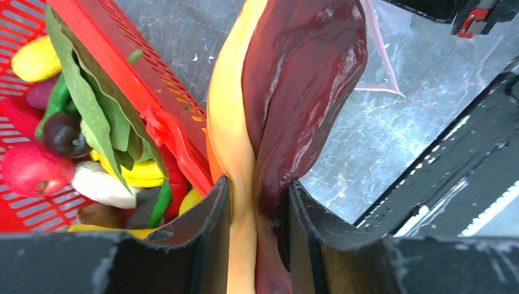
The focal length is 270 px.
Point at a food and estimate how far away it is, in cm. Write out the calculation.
Position in the image: (37, 171)
Endpoints: (23, 196), (47, 150)
Apparent size = sqrt((47 - 23)^2 + (196 - 150)^2) = 52 px
Real size: about 6.7 cm
Distance = focal length * real size / apparent size = 270 * 6.7 / 52 = 34.8 cm
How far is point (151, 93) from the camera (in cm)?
18.0
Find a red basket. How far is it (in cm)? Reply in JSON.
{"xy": [100, 24], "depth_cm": 18.8}
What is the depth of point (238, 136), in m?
0.144
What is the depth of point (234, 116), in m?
0.145
